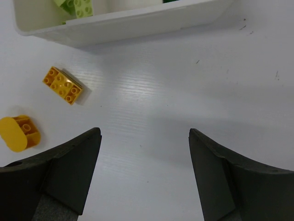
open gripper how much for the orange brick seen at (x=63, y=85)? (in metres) about 0.034 metres
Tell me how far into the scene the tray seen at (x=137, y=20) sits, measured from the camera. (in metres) about 0.212 metres
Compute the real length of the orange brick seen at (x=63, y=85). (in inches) about 2.4 inches
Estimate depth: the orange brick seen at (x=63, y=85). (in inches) about 11.3 inches
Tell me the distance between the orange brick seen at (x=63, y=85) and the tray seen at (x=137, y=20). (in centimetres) about 16.0 centimetres
